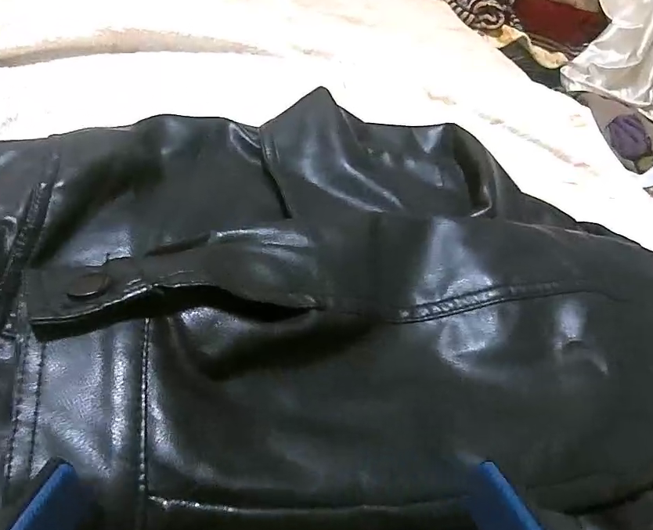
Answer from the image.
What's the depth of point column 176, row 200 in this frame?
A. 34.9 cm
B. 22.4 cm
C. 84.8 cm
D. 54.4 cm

B.

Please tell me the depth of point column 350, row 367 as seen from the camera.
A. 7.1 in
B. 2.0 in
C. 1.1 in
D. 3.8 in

A.

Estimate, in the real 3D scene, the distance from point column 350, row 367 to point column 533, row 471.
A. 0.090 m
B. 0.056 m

A.

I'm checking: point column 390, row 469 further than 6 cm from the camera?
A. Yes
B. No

A.

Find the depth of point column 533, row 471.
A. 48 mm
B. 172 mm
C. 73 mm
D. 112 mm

B.

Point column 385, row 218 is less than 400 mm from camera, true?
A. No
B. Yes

B.

